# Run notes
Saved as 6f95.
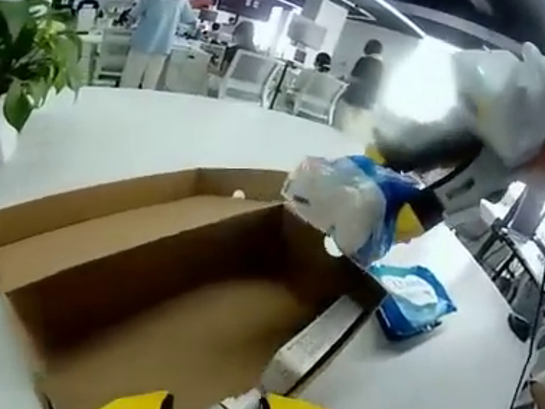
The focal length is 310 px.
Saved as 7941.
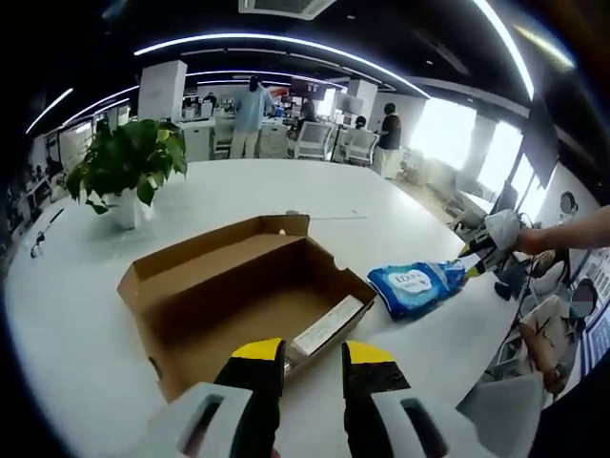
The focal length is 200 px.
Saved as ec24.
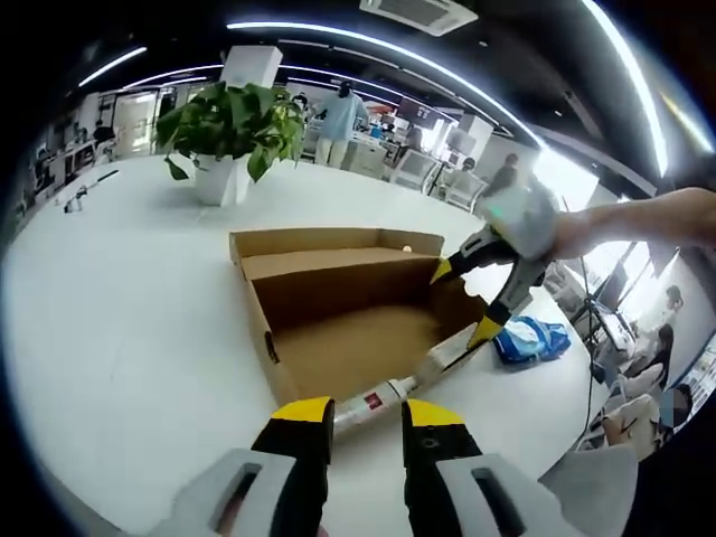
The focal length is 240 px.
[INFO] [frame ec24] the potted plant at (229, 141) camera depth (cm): 32.2
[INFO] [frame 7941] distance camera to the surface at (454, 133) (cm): 303.2
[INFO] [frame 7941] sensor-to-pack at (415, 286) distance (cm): 35.7
